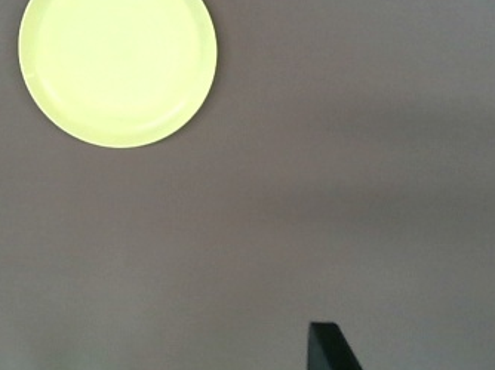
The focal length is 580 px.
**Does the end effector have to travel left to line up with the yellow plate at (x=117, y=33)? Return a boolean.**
true

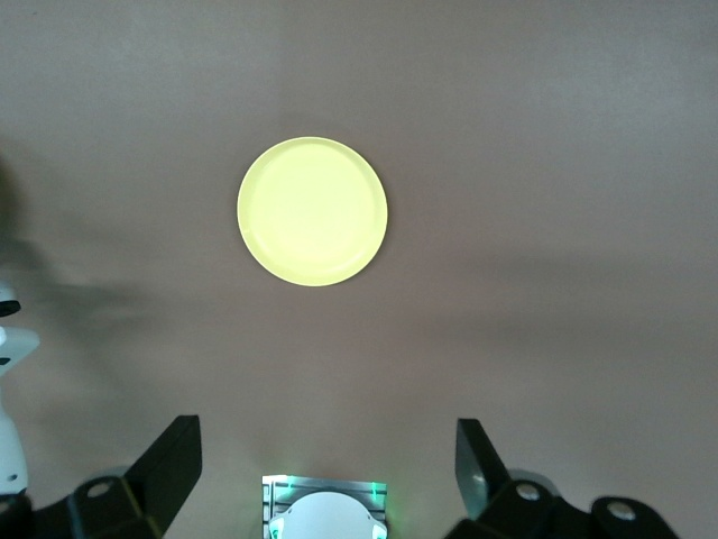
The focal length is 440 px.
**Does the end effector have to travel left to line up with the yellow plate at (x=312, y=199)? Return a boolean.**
true

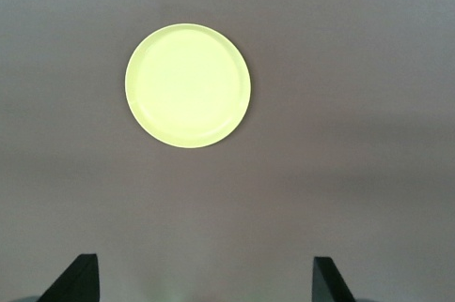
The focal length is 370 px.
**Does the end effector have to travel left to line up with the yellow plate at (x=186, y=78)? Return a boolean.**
true

